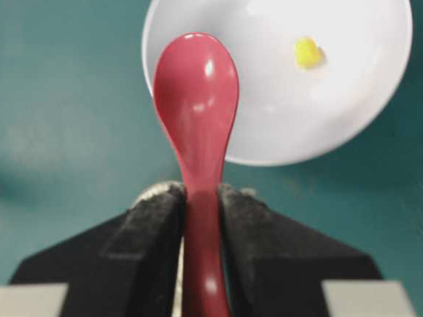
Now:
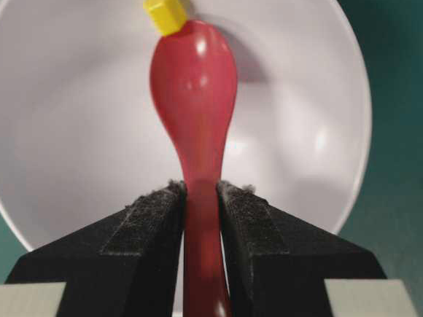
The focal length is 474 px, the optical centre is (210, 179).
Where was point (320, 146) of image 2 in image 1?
[380, 61]
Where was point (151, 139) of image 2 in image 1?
[253, 80]
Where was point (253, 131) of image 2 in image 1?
[330, 69]
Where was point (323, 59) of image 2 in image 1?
out of view
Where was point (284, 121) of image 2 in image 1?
[353, 57]
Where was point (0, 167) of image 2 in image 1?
[154, 70]
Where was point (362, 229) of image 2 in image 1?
[420, 153]
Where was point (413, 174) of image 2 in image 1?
out of view
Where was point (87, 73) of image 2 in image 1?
[213, 30]
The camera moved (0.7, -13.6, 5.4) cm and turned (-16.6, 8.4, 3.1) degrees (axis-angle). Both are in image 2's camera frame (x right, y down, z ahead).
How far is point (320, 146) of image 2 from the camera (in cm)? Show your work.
In image 1: (380, 61)
Lens distortion: small
Corrected for the turn = (380, 61) rotated by (16.6, -8.4, -3.1) degrees = (310, -101)
Parallax in y = -101 − 146 = -247 px
Pixels from centre = -101 − 179 = -280 px
Depth = (focal length × move down − pixels from centre × move ahead) ÷ parallax = (474 × (-13.6) − (-280) × 5.4) ÷ (-247) = (-6446.4 − (-1512)) ÷ (-247) = -4934.4 ÷ (-247) = 20.0 cm
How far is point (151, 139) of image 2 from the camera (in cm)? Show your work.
In image 1: (253, 80)
Lens distortion: small
Corrected for the turn = (253, 80) rotated by (16.6, -8.4, -3.1) degrees = (174, -78)
Parallax in y = -78 − 139 = -217 px
Pixels from centre = -78 − 179 = -257 px
Depth = (focal length × move down − pixels from centre × move ahead) ÷ parallax = (474 × (-13.6) − (-257) × 5.4) ÷ (-217) = (-6446.4 − (-1387.8)) ÷ (-217) = -5058.6 ÷ (-217) = 23.3 cm
